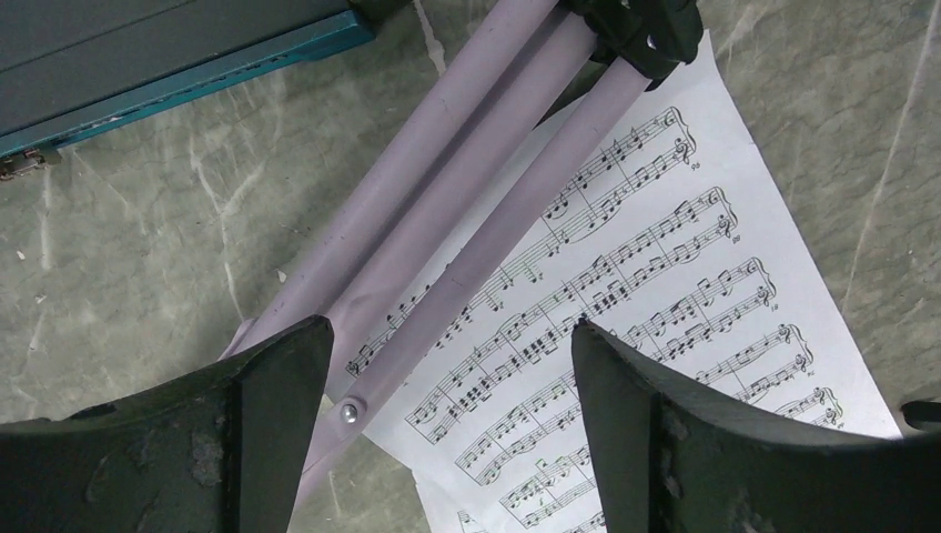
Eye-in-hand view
(1) What's the along-axis gap between the gripper tips and the page at x=661, y=252?
(A) 21 millimeters
(B) 63 millimeters
(C) 110 millimeters
(D) 36 millimeters
Solution: (B) 63 millimeters
(2) From the jaws, how far left or right is the page at x=661, y=252?
(A) left by 93 millimeters
(B) right by 93 millimeters
Solution: (B) right by 93 millimeters
